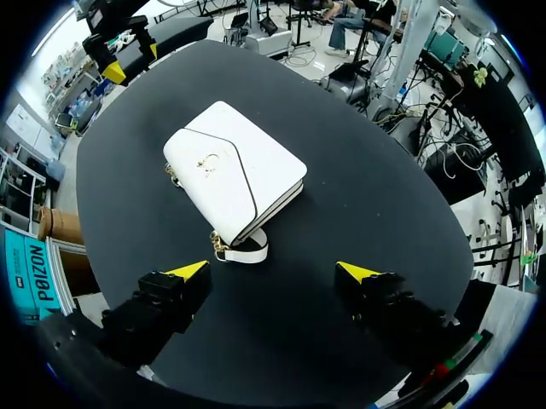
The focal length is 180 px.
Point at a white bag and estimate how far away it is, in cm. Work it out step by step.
Pixel: (240, 176)
Endpoints: (204, 215), (267, 134)
Span in the image = √((267 - 204)² + (215 - 134)²) = 103 px
Physical span ≈ 13.2 cm
Distance = focal length · physical span / span in the image = 180 · 13.2 / 103 = 23.1 cm
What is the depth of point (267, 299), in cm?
22.7
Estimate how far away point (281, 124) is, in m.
0.304
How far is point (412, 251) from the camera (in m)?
0.231
